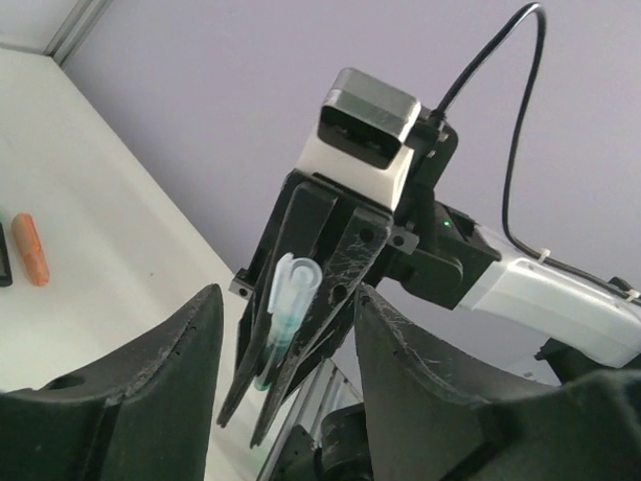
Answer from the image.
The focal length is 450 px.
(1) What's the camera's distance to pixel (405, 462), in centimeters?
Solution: 7.3 centimeters.
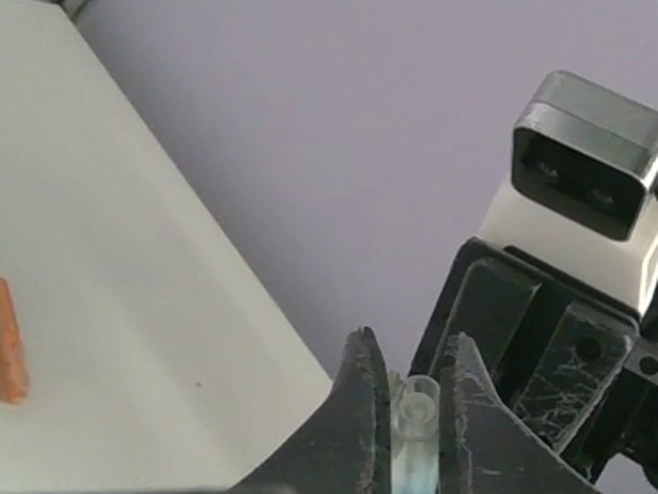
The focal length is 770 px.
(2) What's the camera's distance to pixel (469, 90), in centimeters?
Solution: 74.0 centimeters.
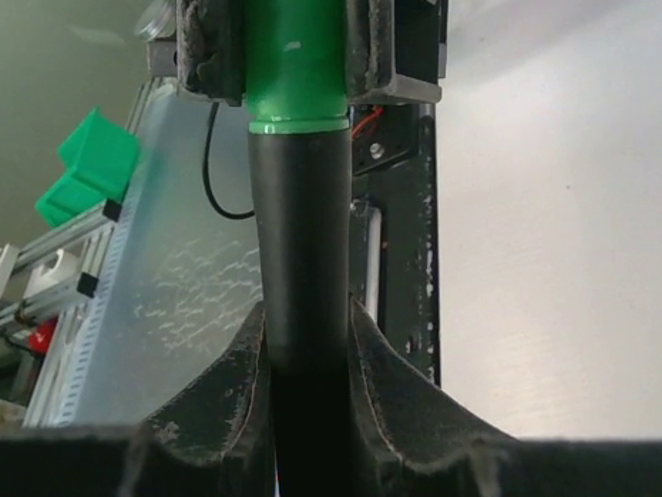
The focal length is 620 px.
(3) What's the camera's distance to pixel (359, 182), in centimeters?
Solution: 56.3 centimeters.
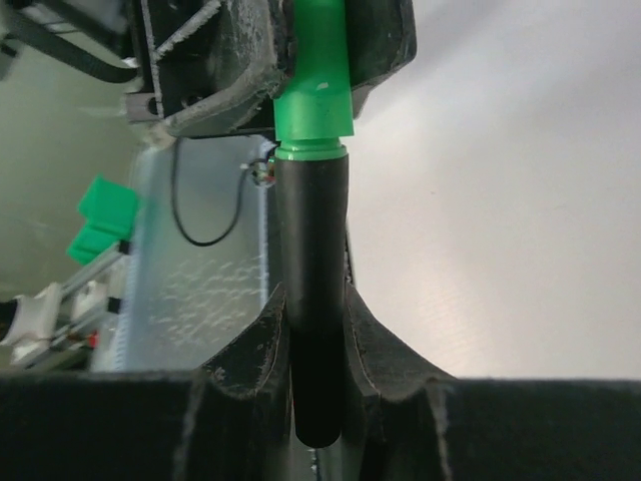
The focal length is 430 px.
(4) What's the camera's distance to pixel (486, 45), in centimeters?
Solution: 43.0 centimeters.
